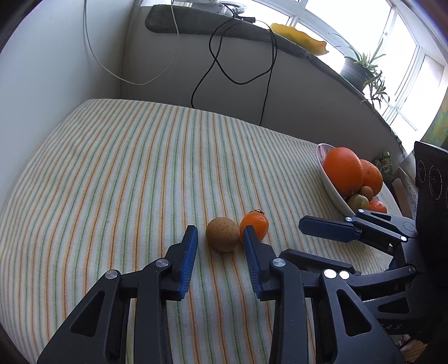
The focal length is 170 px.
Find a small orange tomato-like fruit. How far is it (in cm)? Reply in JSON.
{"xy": [255, 217], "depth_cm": 13.6}
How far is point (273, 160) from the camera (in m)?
0.226
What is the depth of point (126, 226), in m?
0.114
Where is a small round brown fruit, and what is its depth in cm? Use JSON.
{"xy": [366, 191], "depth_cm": 17.9}
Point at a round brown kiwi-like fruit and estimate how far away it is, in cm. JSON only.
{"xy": [221, 231], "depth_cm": 12.1}
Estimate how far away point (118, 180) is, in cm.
13.6
